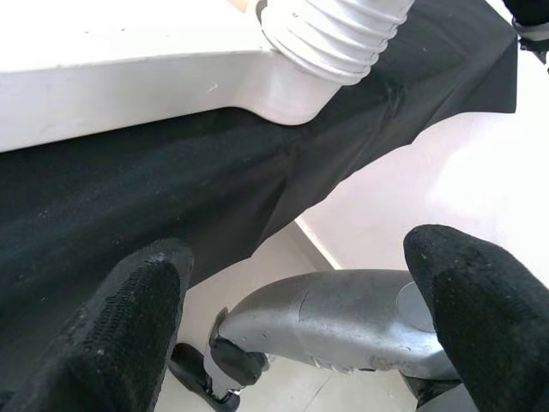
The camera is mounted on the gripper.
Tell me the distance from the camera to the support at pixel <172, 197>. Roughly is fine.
approx. 16 cm

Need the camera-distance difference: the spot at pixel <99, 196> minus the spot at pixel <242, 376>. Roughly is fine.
approx. -39 cm

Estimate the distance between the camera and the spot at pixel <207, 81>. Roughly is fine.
approx. 17 cm

